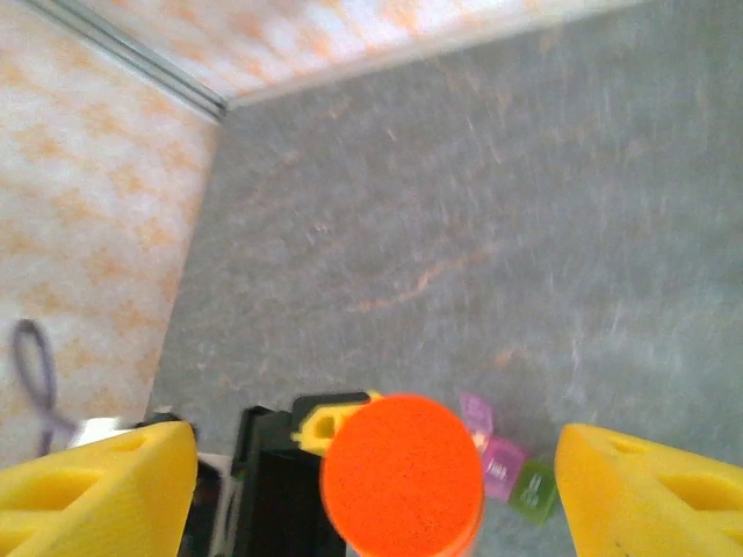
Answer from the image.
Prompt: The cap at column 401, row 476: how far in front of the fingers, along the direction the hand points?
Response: Approx. 29 mm

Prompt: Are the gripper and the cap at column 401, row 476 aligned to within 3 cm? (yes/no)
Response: No

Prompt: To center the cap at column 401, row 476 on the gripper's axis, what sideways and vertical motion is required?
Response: Right 7 mm; down 44 mm

